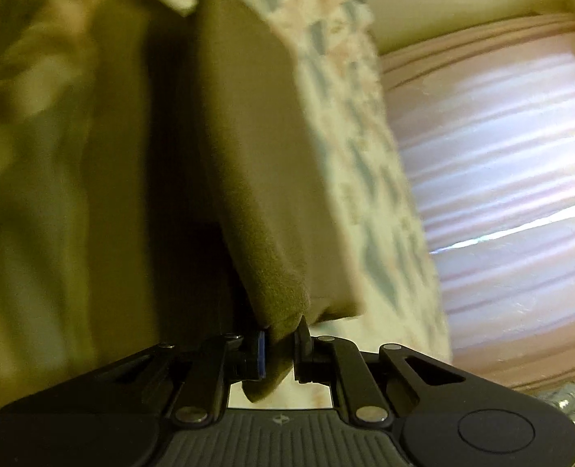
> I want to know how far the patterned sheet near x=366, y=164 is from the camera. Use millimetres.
758 millimetres
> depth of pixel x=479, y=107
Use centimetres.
161.7 centimetres
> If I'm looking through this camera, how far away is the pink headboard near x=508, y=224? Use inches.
60.9 inches
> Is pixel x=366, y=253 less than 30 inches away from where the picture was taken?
Yep
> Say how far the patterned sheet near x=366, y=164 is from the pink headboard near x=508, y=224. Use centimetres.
142.6 centimetres
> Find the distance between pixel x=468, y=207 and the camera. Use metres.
1.676 metres
